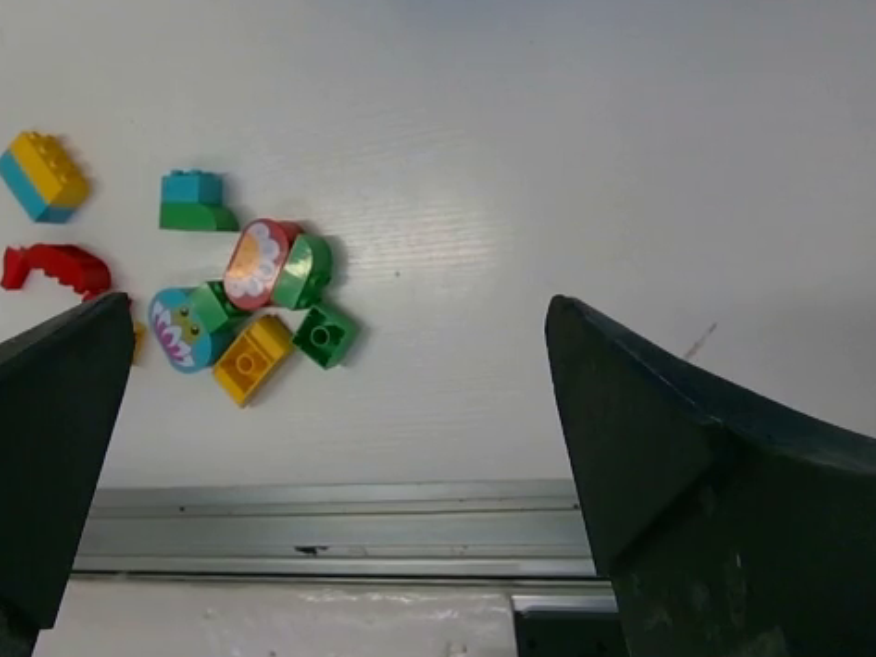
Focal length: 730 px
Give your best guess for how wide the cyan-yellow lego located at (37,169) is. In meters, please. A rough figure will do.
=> 0.05 meters
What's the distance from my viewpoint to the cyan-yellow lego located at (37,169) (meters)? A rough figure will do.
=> 0.56 meters
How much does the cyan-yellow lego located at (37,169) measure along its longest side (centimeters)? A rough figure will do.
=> 7 centimeters
